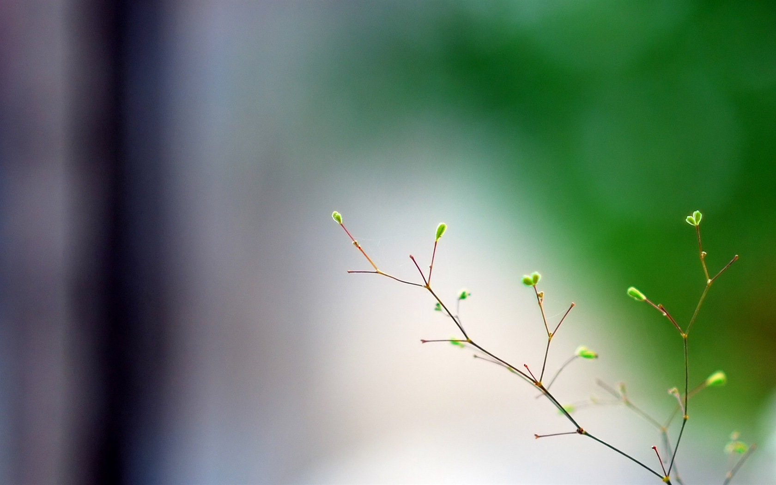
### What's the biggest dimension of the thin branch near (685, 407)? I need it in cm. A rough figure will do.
3 cm.

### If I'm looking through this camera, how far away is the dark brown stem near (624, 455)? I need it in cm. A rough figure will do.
11 cm.

